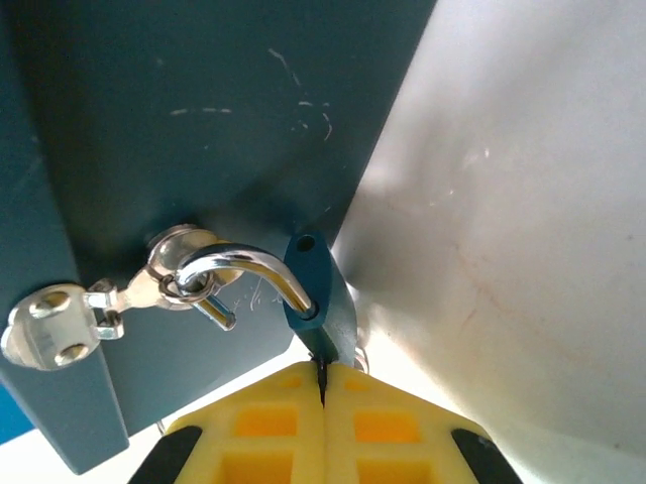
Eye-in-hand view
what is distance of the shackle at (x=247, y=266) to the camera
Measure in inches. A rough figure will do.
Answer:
~3 inches
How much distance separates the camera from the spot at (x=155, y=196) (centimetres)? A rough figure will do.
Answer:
~6 centimetres
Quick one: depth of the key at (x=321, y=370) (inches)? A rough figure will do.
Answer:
~3 inches
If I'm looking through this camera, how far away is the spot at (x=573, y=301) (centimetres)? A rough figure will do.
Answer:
~6 centimetres
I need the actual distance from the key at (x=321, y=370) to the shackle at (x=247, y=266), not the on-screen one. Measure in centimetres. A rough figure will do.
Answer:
~3 centimetres
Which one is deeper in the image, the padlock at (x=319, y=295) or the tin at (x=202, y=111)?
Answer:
the padlock
